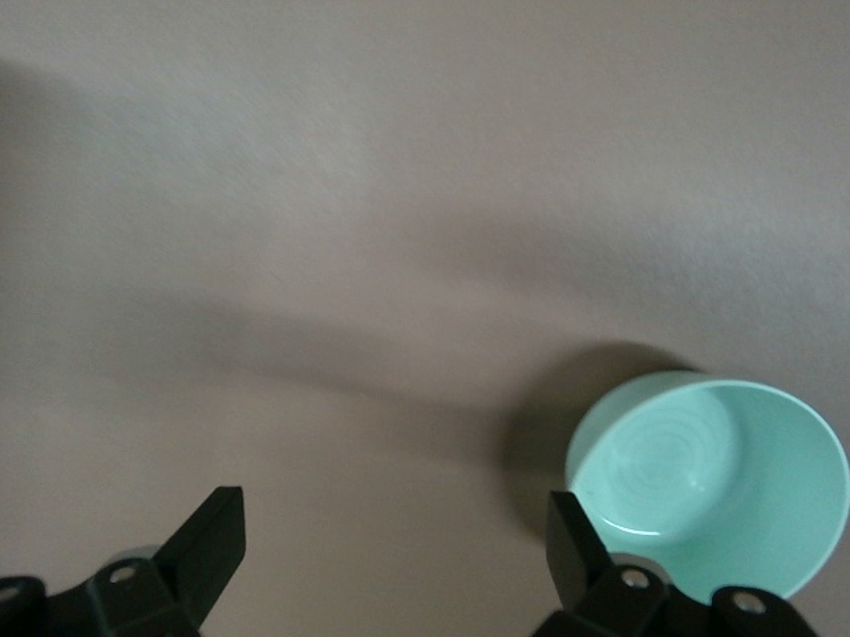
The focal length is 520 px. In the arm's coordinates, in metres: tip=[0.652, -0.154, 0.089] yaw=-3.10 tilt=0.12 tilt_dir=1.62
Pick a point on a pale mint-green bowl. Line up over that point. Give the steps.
Pale mint-green bowl: pixel (715, 478)
Where the gripper would land: (407, 411)
Offset right in the image ≈ 0.156 m
Offset up in the image ≈ -0.040 m
Image right, in the arm's axes = (cos(yaw), sin(yaw)) = (cos(-3.10), sin(-3.10)) = (-0.999, -0.042)
Image up, in the arm's axes = (-sin(yaw), cos(yaw)) = (0.042, -0.999)
Move = offset right · image right + offset up · image up = 0.156 · (-0.999, -0.042) + (-0.040) · (0.042, -0.999) = (-0.158, 0.033) m
New position = tip + move = (0.652, -0.154) + (-0.158, 0.033) = (0.494, -0.121) m
Distance to move = √((-0.158)² + 0.033²) = 0.161 m
Already lined up (within 0.02 m)? 0.161 ≥ 0.02, so no
